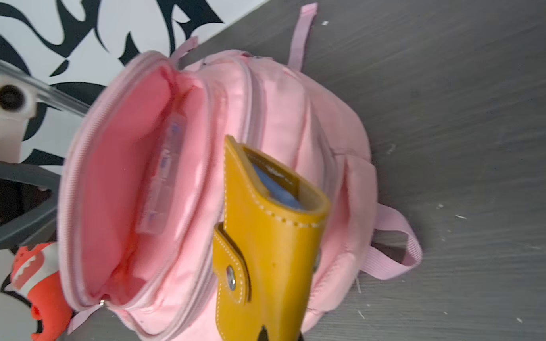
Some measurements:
[request] Ranking the spot at (140,94) and the spot at (30,267) by distance from the camera, which comes out farther?
[reply] The spot at (30,267).
[request] Next, the distance between the spot at (126,135) and the spot at (491,295). In centimeters, please.
[reply] 31.8 cm.
[request] How far away from the viewer does the spot at (162,225) sit in centimeters?
[reply] 23.8 cm.
[request] distance from camera to the spot at (394,155) in centimeters?
[reply] 27.8 cm.
[request] Check which of the spot at (129,3) and the spot at (126,135) is farther from the camera.
[reply] The spot at (129,3).
[request] Estimate the real-world distance between the spot at (140,94) and the spot at (394,155). In centimeters, please.
[reply] 24.3 cm.
[request] Find the depth of the spot at (491,295). In centimeters, please.
[reply] 19.9 cm.
